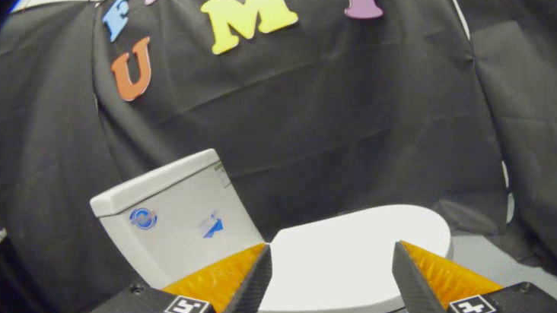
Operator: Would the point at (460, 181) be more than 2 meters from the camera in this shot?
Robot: No
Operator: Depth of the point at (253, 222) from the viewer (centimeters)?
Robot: The camera is 127.0 centimeters from the point at (253, 222).
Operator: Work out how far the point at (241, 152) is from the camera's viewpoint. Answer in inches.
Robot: The depth is 44.9 inches.
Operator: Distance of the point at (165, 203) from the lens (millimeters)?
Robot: I'd estimate 468 millimeters.
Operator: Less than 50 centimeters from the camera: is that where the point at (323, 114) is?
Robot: No
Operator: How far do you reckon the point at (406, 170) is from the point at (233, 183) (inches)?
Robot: It's about 32.5 inches.
